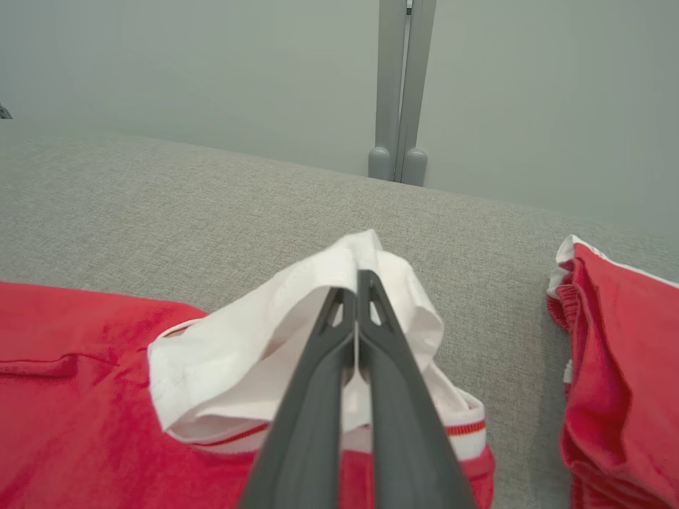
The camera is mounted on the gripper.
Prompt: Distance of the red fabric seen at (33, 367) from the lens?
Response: 17 cm, roughly.

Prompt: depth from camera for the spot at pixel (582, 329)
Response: Maybe 14 cm.

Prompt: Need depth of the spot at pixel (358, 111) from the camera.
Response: Around 57 cm.

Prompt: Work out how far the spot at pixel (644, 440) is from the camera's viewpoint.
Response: Somewhere near 9 cm.

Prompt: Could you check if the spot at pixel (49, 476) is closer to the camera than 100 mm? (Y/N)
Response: N

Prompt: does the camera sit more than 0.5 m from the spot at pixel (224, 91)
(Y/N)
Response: Y

